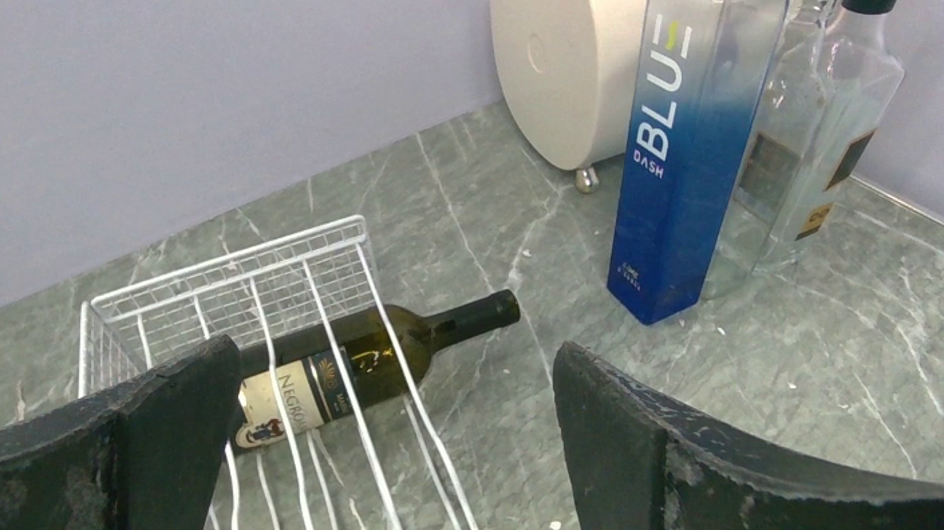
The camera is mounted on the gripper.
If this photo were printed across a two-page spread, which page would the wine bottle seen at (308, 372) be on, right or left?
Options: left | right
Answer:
left
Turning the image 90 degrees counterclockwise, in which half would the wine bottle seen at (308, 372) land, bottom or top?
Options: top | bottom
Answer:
bottom
